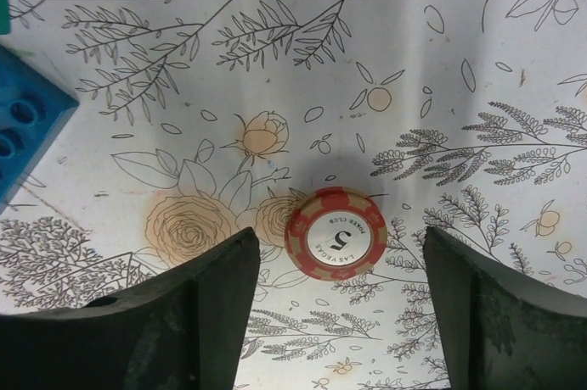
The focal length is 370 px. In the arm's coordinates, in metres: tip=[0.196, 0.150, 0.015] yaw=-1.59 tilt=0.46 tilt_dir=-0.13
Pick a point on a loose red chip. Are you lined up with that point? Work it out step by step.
Loose red chip: pixel (335, 235)
Where the gripper would land: (340, 227)
Offset right in the picture ≈ -0.002 m
Offset up in the picture ≈ -0.004 m
Picture right, in the arm's axes = (cos(yaw), sin(yaw)) = (cos(-1.59), sin(-1.59)) = (-0.019, -1.000)
Picture up, in the arm's axes = (-sin(yaw), cos(yaw)) = (1.000, -0.019)
Move = offset right × picture right + offset up × picture up = -0.002 × (-0.019, -1.000) + (-0.004) × (1.000, -0.019) = (-0.004, 0.002) m
Goal = tip + move = (0.196, 0.150) + (-0.004, 0.002) = (0.192, 0.152) m
Length of the move = √((-0.004)² + 0.002²) = 0.004 m
Lined up (within 0.02 m)? 0.004 < 0.02, so yes
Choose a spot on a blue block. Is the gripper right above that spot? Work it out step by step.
Blue block: pixel (14, 136)
Where the gripper would land: (340, 227)
Offset right in the picture ≈ -0.112 m
Offset up in the picture ≈ 0.045 m
Picture right, in the arm's axes = (cos(yaw), sin(yaw)) = (cos(-1.59), sin(-1.59)) = (-0.019, -1.000)
Picture up, in the arm's axes = (-sin(yaw), cos(yaw)) = (1.000, -0.019)
Move = offset right × picture right + offset up × picture up = -0.112 × (-0.019, -1.000) + 0.045 × (1.000, -0.019) = (0.047, 0.111) m
Goal = tip + move = (0.196, 0.150) + (0.047, 0.111) = (0.243, 0.261) m
Length of the move = √(0.047² + 0.111²) = 0.121 m
Lined up (within 0.02 m)? 0.121 ≥ 0.02, so no
